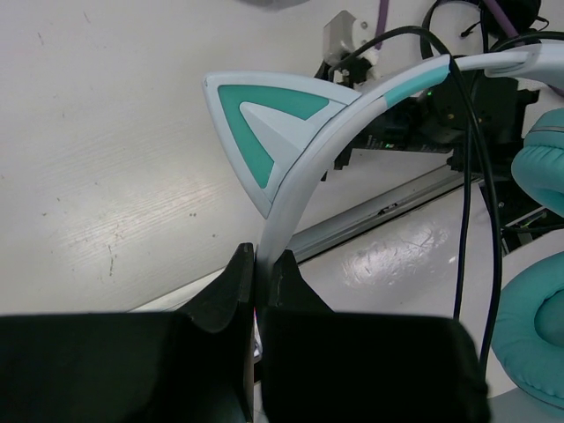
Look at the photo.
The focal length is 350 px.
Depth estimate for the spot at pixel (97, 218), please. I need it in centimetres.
45.6 centimetres
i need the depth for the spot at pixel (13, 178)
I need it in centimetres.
44.0 centimetres
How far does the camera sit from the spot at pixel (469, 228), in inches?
21.1 inches
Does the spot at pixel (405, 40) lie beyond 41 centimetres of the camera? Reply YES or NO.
YES
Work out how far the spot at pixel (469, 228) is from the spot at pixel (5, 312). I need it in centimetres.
66.1 centimetres
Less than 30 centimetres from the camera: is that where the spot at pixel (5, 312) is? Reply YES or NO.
NO
